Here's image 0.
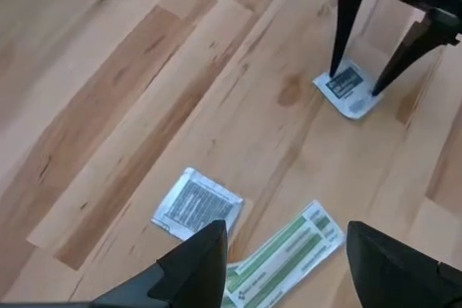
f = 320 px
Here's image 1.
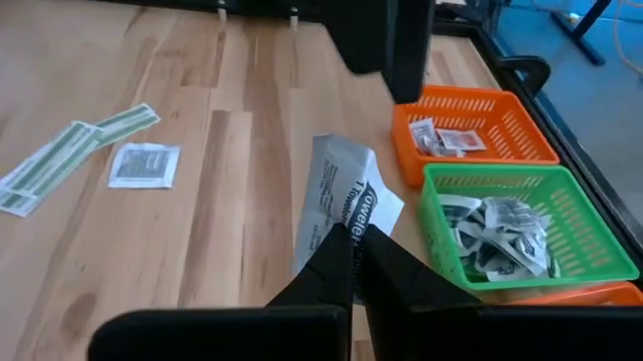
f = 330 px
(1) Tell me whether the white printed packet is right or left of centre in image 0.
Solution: right
